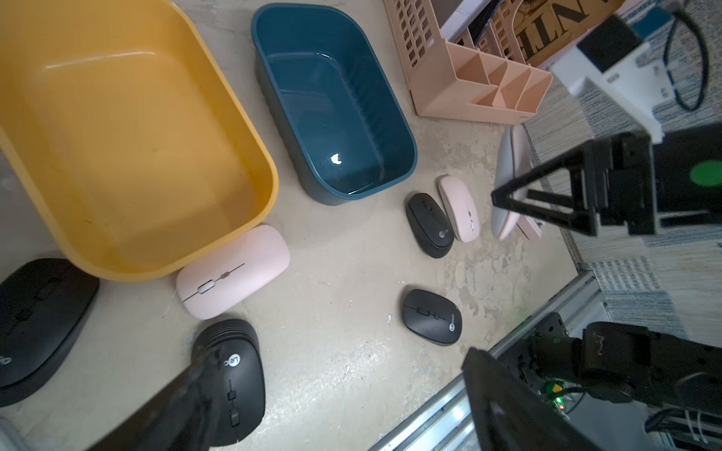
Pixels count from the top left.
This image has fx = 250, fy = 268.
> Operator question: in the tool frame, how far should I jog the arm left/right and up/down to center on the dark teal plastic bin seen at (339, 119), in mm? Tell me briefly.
Move 17 mm left and 42 mm up.
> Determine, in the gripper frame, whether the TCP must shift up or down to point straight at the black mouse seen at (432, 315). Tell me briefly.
It's down.
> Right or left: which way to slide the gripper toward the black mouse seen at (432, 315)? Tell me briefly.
My answer: right.
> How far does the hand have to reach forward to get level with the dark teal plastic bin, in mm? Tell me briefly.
Estimated 337 mm.
